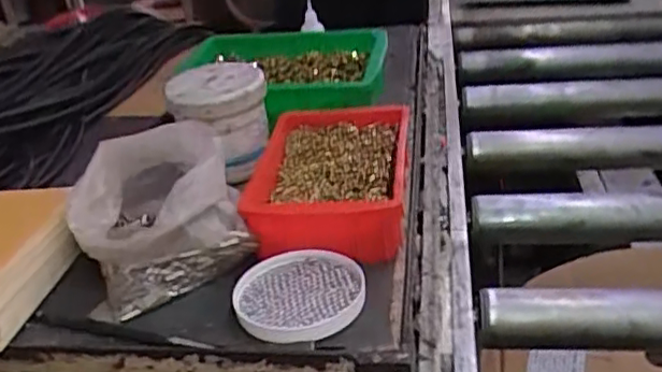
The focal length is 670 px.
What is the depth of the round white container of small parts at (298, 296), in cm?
50.8
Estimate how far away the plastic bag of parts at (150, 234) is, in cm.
55.8
